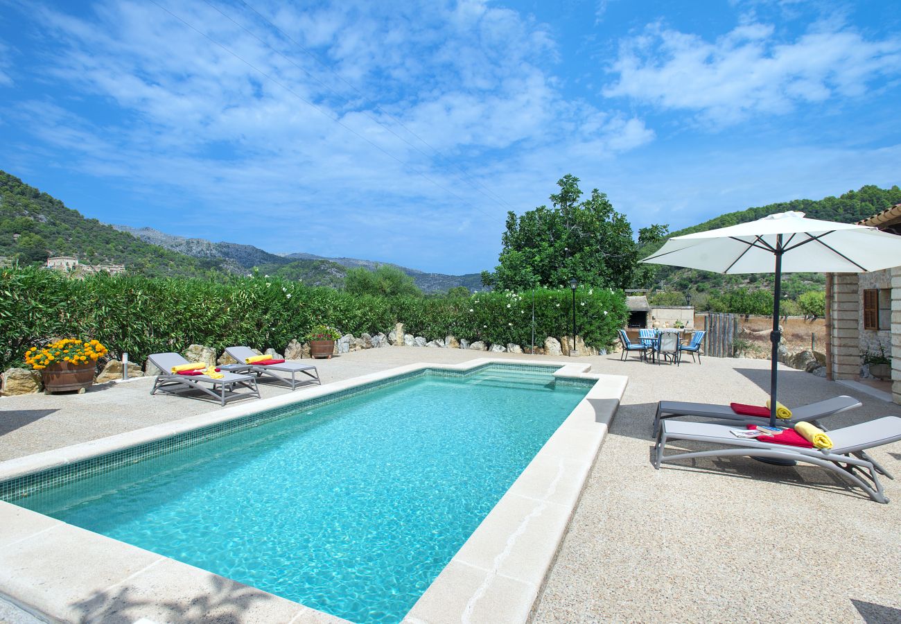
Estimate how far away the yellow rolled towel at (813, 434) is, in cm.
393.9
